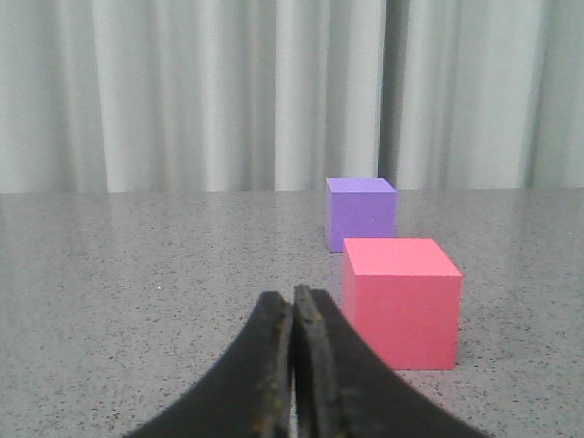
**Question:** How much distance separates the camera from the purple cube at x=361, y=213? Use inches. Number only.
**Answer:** 18.9

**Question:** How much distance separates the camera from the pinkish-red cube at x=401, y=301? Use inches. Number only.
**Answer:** 11.5

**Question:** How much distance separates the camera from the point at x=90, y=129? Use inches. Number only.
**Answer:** 27.8

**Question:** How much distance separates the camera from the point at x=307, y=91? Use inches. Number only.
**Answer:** 27.4

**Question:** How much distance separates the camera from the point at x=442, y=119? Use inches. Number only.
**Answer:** 28.7

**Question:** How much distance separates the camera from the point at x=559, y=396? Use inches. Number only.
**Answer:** 11.1

